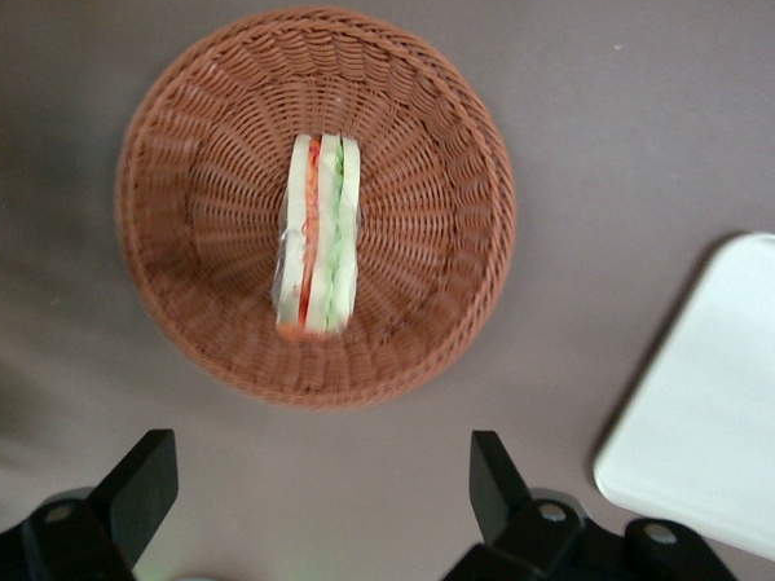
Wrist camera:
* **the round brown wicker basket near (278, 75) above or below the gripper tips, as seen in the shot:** Above.
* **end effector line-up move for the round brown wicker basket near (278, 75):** Left: 5.1 centimeters, then up: 16.5 centimeters.
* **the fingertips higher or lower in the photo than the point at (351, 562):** Higher.
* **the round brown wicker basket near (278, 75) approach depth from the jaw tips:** 24.2 centimeters.
